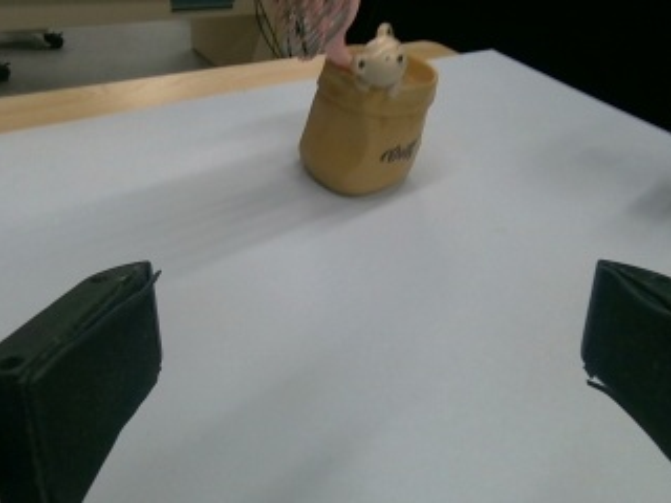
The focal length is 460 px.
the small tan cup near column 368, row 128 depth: 0.280 m.
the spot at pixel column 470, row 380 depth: 0.220 m.
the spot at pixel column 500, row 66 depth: 0.596 m.
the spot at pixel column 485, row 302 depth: 0.262 m.
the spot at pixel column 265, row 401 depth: 0.192 m.
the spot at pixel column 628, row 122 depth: 0.518 m.
